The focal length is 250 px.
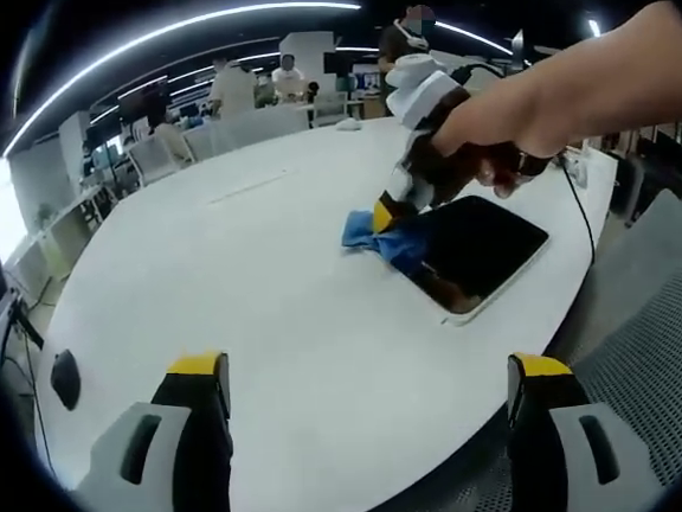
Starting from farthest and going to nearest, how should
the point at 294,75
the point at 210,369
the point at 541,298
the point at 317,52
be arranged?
the point at 317,52, the point at 294,75, the point at 541,298, the point at 210,369

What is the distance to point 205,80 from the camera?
3502 mm

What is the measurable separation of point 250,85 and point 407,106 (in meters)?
2.384

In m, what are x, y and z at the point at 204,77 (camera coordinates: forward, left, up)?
(3.468, 2.818, 3.492)

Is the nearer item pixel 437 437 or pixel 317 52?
pixel 437 437

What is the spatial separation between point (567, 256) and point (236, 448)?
444mm

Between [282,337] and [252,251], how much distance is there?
0.554ft

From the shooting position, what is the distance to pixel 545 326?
18.0 centimetres

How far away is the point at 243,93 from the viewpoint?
1835 mm

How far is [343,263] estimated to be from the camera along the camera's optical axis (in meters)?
0.305

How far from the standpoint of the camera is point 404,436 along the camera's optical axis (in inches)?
5.58

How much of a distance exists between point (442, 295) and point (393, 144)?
0.658m

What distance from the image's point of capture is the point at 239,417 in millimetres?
168

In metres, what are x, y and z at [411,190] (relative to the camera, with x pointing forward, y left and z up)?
(0.215, -0.063, 0.060)

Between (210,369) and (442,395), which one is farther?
(442,395)

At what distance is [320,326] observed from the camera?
0.236m

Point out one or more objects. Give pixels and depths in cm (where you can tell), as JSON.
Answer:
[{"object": "mirror", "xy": [480, 250]}, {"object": "white bench", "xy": [272, 283], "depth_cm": 29.5}, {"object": "blue cleaning cloth", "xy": [379, 236], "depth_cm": 27.5}, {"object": "grey mesh chair", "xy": [651, 343]}]

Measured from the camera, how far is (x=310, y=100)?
2889 mm
